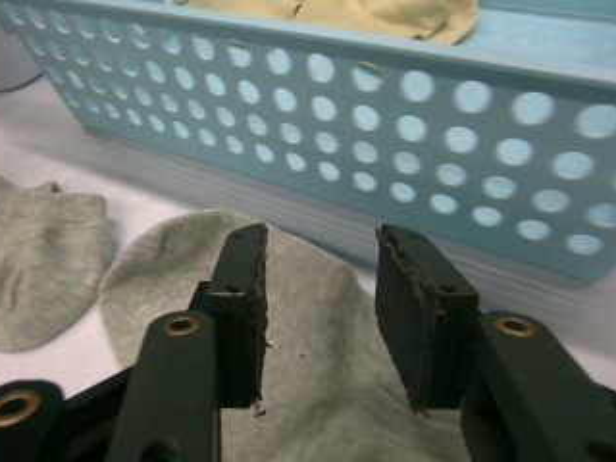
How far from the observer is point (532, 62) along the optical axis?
101mm

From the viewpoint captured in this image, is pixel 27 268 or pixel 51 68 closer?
pixel 27 268

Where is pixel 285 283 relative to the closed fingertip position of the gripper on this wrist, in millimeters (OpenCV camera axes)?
(-11, 12, 30)

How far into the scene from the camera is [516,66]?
10.1cm

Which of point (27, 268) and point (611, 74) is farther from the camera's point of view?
point (27, 268)

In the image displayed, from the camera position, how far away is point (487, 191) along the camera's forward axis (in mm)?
138

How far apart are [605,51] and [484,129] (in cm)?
17.3

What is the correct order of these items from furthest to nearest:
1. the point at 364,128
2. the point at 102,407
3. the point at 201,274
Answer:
the point at 201,274, the point at 364,128, the point at 102,407

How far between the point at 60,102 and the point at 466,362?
0.905ft

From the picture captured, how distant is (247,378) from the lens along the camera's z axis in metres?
0.074

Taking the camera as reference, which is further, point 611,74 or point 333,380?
point 333,380

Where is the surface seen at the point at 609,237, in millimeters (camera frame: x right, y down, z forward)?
(92, 2, 131)

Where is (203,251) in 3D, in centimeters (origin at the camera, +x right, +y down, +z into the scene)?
(-4.1, 0.8, 16.1)

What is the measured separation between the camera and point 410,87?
12.0cm

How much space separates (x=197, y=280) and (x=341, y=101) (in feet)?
0.281

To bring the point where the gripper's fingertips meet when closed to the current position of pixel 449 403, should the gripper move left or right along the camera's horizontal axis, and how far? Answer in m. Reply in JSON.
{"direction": "right", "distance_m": 0.022}

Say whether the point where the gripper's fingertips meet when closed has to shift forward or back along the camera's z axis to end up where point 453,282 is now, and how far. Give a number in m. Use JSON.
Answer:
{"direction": "back", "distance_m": 0.037}

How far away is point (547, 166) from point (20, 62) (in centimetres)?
30.2

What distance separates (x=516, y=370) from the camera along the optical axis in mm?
60

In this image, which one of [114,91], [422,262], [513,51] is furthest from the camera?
[513,51]

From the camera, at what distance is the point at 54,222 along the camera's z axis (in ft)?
0.595

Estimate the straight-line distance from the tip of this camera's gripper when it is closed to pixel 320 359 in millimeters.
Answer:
40

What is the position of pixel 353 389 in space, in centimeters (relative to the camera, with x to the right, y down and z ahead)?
(1.4, 4.9, 13.0)

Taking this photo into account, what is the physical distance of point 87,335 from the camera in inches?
6.17

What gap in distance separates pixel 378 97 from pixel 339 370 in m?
0.085

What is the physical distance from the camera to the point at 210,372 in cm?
5.6

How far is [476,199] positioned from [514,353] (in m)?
0.089
